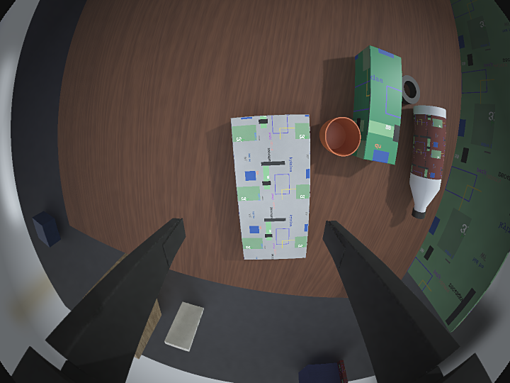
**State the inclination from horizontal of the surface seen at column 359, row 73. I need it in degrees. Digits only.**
90

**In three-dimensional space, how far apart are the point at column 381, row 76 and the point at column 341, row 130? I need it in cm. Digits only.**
10.9

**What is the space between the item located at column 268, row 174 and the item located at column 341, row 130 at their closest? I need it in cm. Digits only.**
1.8

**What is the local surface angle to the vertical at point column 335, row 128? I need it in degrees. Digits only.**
90

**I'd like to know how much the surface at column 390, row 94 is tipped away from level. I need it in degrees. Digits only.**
0

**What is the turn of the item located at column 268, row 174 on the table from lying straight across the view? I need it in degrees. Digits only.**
86

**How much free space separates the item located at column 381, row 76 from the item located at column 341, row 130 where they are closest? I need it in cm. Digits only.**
0.6

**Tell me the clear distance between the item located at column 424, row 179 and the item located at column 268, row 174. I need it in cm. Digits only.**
20.1

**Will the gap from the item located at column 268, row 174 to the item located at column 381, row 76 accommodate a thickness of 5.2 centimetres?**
yep

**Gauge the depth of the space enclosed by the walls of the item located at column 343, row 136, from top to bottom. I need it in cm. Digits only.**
4.4

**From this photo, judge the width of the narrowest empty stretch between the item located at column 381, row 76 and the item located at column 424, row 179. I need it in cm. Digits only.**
5.6

